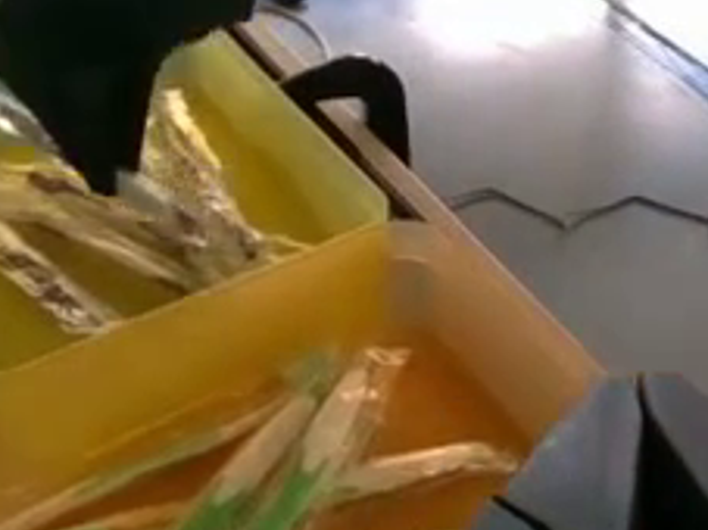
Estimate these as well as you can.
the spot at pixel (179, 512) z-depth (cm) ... 41
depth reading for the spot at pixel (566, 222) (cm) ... 182
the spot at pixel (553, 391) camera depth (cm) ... 42
